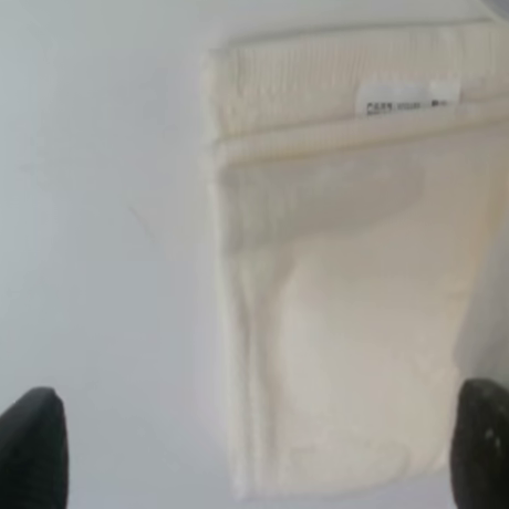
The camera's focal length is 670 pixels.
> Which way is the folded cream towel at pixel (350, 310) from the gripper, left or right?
right
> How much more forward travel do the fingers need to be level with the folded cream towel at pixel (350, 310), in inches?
3.2
